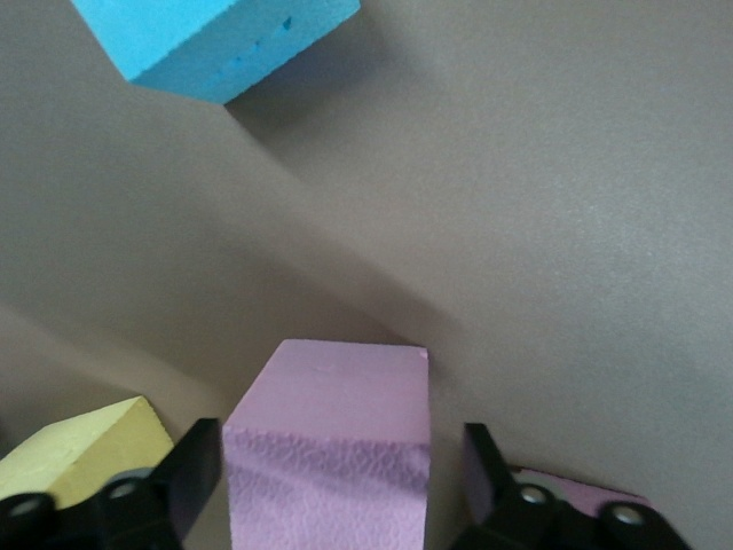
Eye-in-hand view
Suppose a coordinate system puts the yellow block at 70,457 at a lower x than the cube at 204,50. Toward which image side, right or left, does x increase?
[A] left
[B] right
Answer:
B
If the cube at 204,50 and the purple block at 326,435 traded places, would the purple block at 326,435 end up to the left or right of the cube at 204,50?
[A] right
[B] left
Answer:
B
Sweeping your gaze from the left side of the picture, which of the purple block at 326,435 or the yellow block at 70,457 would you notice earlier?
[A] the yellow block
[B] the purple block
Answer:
A
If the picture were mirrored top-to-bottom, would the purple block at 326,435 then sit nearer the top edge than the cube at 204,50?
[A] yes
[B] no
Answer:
A
